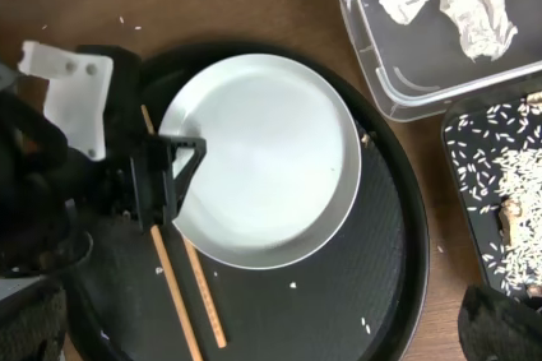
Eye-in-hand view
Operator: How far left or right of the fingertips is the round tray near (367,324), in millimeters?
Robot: 89mm right
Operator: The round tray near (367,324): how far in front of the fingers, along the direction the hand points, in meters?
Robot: 0.184m
